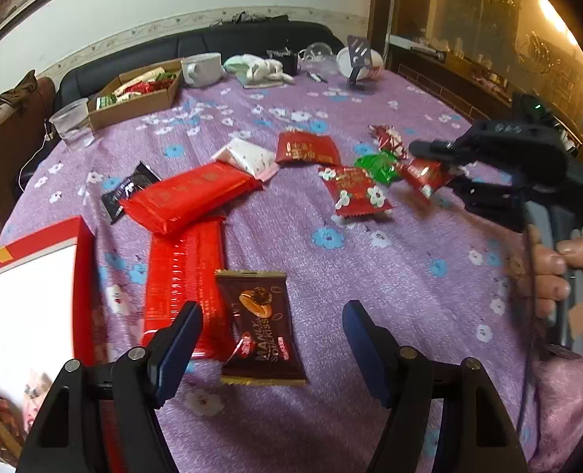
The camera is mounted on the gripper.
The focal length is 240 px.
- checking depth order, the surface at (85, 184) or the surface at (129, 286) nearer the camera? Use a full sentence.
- Of the surface at (85, 184) and the surface at (129, 286), the one in front from the camera's view is the surface at (129, 286).
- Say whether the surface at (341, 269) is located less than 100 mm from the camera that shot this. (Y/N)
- N
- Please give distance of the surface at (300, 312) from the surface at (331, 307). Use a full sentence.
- Between the surface at (300, 312) and the surface at (331, 307), the distance is 21 mm.
